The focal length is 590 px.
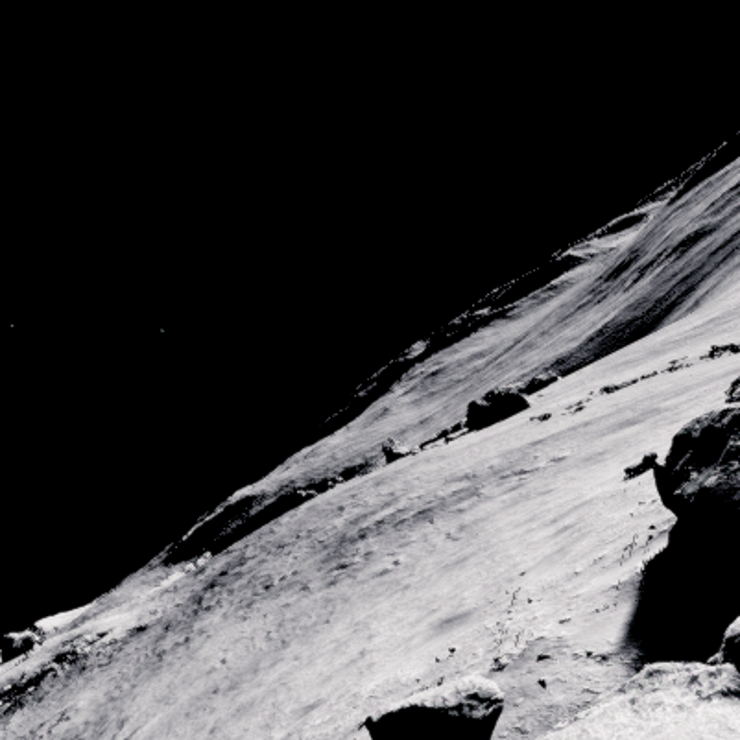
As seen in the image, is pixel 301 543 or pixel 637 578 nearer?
pixel 637 578

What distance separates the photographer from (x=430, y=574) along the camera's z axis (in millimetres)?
11624

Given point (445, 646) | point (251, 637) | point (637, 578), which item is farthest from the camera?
point (251, 637)

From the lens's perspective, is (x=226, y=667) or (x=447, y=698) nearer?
(x=447, y=698)

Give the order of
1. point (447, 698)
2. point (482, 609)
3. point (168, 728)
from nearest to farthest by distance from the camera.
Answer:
point (447, 698) → point (482, 609) → point (168, 728)

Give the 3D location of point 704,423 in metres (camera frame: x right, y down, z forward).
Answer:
(2.13, 0.35, 3.51)

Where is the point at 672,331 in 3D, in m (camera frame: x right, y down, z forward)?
(30.25, -3.68, 56.60)

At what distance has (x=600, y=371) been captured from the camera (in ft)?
172

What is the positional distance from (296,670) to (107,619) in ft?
207

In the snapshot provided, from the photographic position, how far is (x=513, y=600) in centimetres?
551

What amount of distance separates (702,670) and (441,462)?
3261cm

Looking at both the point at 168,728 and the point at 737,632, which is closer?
the point at 737,632

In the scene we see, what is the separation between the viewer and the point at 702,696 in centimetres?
117

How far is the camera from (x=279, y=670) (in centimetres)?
1222

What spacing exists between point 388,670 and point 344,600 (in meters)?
10.1

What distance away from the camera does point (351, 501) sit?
39.6m

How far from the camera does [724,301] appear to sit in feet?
193

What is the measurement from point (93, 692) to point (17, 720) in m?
16.0

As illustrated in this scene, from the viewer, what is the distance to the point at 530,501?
1359cm

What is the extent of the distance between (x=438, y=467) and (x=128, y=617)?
4622 cm

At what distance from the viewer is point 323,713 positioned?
6159mm

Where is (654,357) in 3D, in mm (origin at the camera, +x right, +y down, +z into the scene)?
(22165, -871, 44064)

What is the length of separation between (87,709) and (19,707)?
2573 cm
